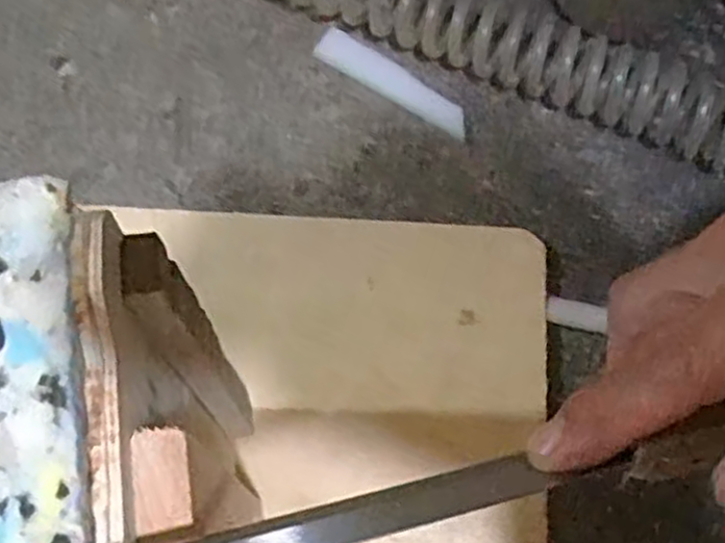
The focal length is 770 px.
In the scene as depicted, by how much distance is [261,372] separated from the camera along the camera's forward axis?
0.510 metres

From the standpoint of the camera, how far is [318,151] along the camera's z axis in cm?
58.1

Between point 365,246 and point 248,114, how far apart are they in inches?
5.86

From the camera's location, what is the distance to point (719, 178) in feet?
1.794

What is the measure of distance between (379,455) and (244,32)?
352 mm

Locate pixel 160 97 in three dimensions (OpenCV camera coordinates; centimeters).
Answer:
(-15.3, -13.3, 60.2)

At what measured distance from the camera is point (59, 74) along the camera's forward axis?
611 mm

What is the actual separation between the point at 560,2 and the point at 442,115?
13.7cm

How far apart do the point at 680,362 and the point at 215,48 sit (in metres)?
0.515

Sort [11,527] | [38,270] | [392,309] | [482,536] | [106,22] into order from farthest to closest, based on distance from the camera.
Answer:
[106,22] > [392,309] > [482,536] > [38,270] > [11,527]

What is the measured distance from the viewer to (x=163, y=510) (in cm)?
21.4

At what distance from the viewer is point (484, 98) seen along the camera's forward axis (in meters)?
0.584

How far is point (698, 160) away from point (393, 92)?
236 mm

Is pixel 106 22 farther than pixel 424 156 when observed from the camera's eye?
Yes

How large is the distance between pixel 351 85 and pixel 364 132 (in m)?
0.041

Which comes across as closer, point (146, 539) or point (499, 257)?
point (146, 539)

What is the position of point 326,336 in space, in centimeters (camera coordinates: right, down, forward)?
(-2.3, 4.3, 51.0)

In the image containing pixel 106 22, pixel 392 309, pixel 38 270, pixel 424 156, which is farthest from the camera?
pixel 106 22

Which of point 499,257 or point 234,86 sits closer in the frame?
point 499,257

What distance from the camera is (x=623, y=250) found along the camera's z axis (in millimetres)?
533

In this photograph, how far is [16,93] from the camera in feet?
2.002

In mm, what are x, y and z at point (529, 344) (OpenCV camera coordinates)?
(109, 48, 495)

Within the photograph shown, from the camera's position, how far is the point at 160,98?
0.602 metres
